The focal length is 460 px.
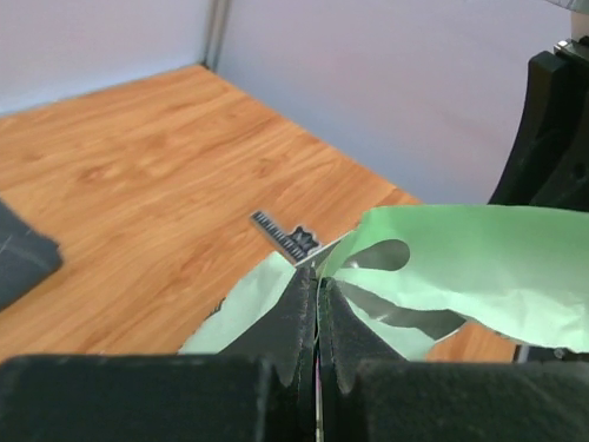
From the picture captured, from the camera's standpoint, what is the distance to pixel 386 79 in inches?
29.93

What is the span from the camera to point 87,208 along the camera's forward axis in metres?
0.541

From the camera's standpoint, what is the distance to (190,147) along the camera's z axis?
2.249ft

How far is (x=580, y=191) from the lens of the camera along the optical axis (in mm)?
237

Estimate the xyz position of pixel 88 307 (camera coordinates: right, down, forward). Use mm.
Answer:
(-197, 83, 449)

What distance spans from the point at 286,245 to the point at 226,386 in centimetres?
54.6

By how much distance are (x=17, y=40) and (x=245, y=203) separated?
1.153 ft

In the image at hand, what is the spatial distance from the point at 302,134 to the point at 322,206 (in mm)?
191

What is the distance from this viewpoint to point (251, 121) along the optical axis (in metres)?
0.791

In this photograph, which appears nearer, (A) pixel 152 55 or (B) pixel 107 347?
(B) pixel 107 347

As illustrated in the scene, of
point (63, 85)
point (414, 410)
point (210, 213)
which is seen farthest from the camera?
point (63, 85)

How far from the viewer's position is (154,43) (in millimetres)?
793

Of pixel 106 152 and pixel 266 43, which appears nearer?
pixel 106 152

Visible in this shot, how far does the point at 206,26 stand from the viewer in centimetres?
87.8

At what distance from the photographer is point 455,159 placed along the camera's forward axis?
755 mm

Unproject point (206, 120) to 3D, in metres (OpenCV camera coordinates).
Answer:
(-0.141, -0.161, 0.751)

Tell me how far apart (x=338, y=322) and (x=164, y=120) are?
26.51 inches

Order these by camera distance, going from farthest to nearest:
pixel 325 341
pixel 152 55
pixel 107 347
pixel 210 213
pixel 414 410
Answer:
pixel 152 55, pixel 210 213, pixel 107 347, pixel 325 341, pixel 414 410

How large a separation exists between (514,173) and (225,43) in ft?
2.467

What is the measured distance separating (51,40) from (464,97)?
1.967 feet

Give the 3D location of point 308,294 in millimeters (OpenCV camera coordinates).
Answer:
(4, 19, 119)

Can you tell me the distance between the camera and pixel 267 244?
584 millimetres

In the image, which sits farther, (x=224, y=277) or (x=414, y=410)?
(x=224, y=277)
